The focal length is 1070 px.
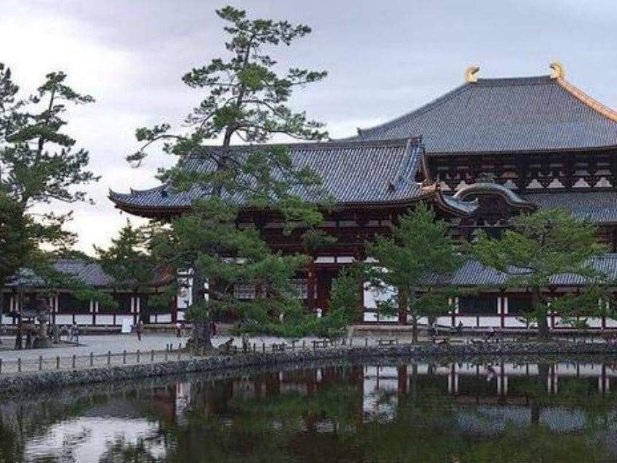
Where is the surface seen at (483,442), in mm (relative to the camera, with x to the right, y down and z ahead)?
(3543, 4284, 21573)

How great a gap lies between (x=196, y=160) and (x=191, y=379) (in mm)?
24737

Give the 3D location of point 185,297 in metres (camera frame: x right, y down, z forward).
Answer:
(-6.18, 3.34, 54.82)

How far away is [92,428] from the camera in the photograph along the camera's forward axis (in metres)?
23.6

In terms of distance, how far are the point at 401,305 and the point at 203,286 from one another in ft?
39.7

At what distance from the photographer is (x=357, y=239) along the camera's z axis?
54.3 meters

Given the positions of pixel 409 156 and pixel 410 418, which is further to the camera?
pixel 409 156

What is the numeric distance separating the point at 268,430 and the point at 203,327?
712 inches

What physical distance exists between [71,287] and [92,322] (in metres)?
13.3

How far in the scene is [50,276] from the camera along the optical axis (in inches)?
1745

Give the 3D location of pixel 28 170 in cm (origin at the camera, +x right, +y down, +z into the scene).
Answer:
(-1327, -291, 5230)

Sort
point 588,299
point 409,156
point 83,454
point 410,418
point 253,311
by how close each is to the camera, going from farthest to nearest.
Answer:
point 409,156, point 588,299, point 253,311, point 410,418, point 83,454

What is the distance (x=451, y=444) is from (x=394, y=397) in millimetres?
8828

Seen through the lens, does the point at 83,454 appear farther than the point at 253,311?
No

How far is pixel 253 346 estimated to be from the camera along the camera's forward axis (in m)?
43.9

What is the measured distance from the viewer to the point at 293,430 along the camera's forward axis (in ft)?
77.0

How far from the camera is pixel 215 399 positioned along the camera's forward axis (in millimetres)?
29483

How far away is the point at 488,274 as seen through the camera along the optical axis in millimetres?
53681

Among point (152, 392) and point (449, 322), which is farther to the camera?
point (449, 322)

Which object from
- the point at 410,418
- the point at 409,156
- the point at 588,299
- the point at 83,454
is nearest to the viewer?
the point at 83,454

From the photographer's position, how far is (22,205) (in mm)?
41415

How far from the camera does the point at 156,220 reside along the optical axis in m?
55.4

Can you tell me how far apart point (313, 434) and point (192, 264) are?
18.8 m
